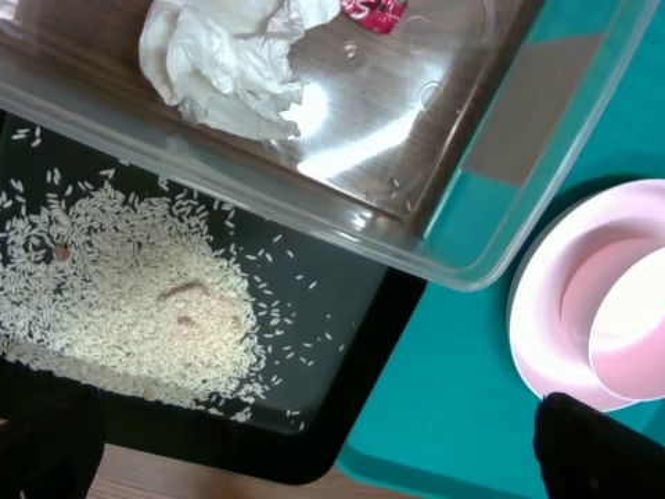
For this image, determine the depth of the spot at <27, 394>.
Answer:
Maybe 28.1 cm.
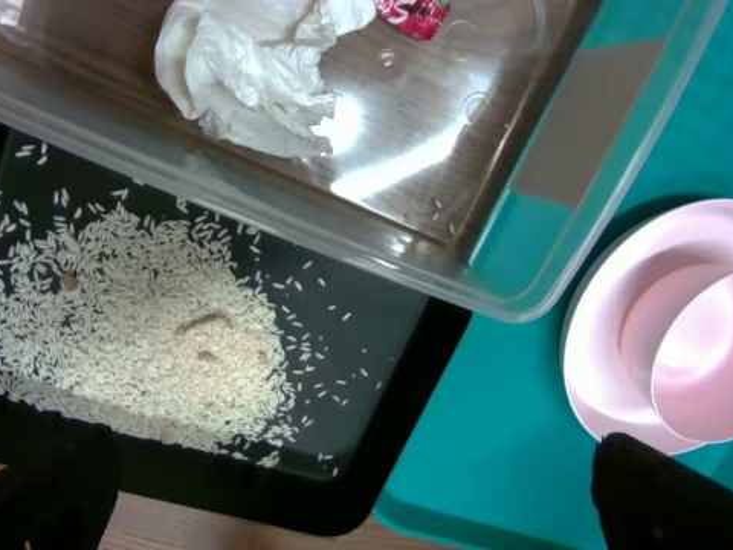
For this image, determine the depth of the spot at <225, 480>.
Answer:
Maybe 31.5 cm.
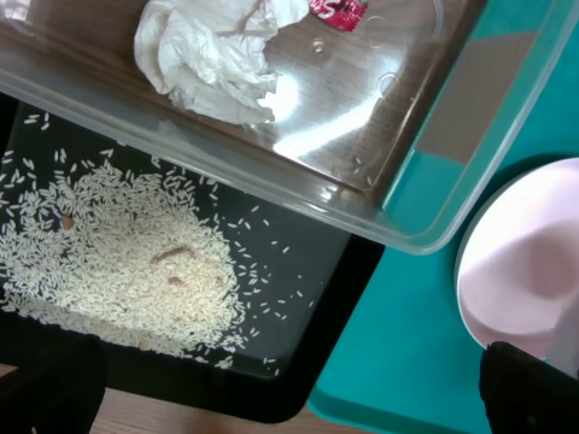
For this image, determine the depth of the spot at <224, 144>.
Answer:
Maybe 27.5 cm.
